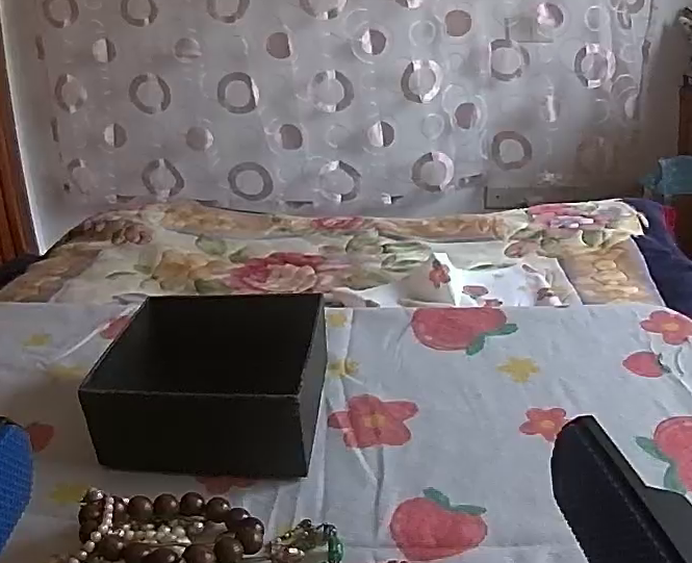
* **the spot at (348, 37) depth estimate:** 80 inches
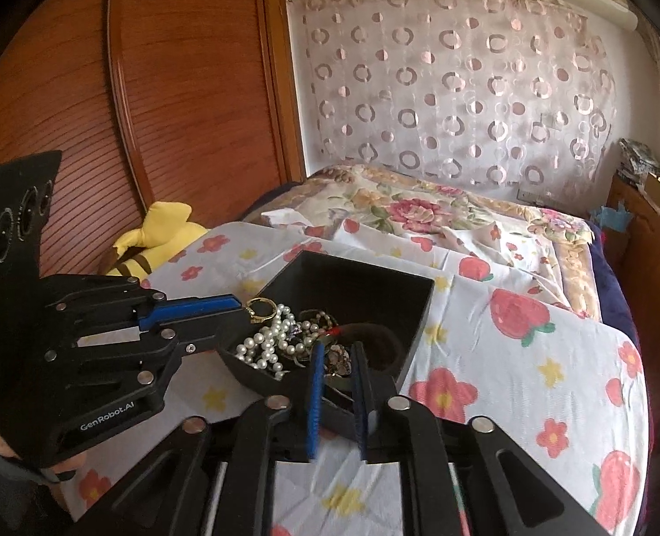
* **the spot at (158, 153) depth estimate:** 27 inches
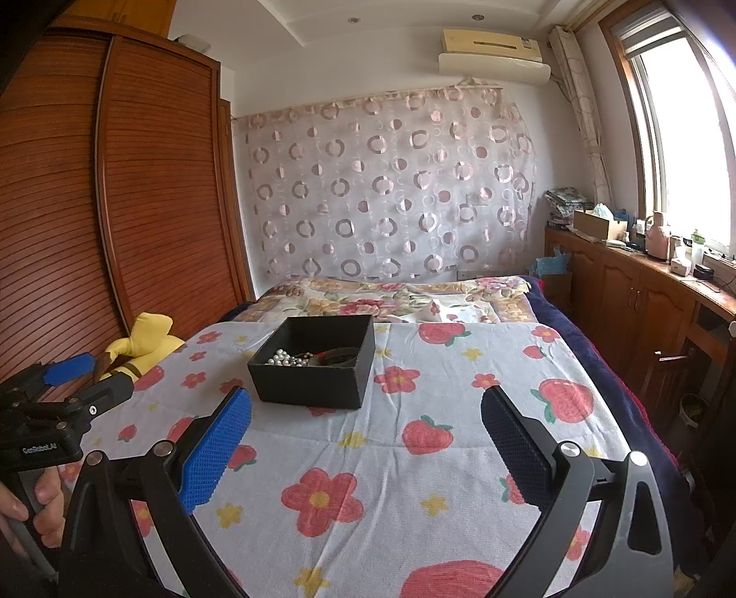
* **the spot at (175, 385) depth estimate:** 14 inches
